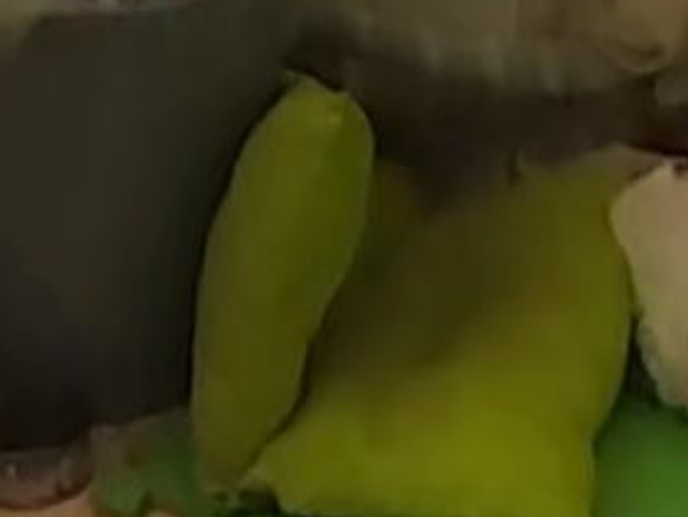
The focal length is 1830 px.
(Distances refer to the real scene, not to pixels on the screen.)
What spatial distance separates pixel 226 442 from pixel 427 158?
0.37m

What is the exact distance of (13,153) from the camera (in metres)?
0.90

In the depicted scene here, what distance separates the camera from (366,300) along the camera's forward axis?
1.02 m

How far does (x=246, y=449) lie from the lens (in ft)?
2.98

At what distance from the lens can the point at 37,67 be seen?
0.86 m

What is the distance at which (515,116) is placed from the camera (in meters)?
1.20

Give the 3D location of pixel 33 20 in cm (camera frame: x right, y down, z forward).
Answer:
(-14.3, -10.9, 85.0)

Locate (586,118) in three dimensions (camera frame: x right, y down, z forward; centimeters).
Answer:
(16.0, -9.2, 120.6)

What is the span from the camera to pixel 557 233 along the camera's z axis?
1041 mm

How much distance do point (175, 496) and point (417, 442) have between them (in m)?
0.13

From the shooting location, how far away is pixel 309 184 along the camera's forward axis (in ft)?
2.89

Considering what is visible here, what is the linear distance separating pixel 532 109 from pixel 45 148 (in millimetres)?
402

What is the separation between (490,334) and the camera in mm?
1017

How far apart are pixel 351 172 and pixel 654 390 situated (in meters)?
0.26

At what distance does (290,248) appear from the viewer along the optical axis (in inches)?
35.16

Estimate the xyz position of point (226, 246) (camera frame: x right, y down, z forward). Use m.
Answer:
(-0.057, -0.006, 0.898)
